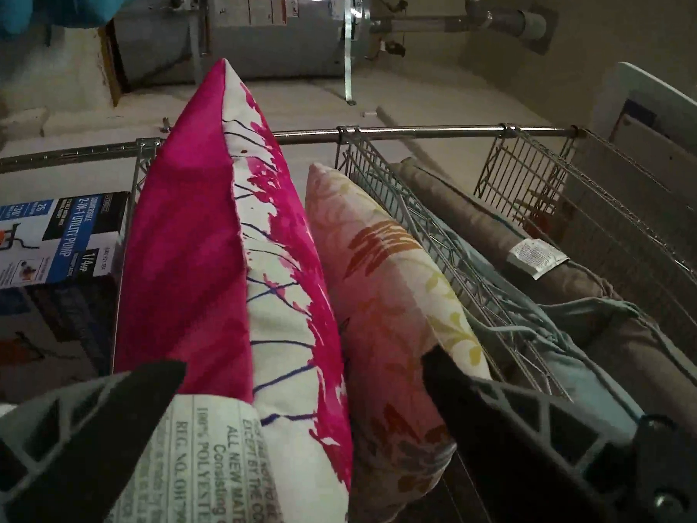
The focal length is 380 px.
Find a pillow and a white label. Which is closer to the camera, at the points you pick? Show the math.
Pillow: at (395, 305), depth ≈ 27.1 cm
White label: at (536, 257), depth ≈ 45.7 cm
Compare the depths: 27.1 < 45.7
Closer to the camera: pillow
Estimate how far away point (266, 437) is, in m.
0.145
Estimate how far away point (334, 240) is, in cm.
35.8
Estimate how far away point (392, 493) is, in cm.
28.0
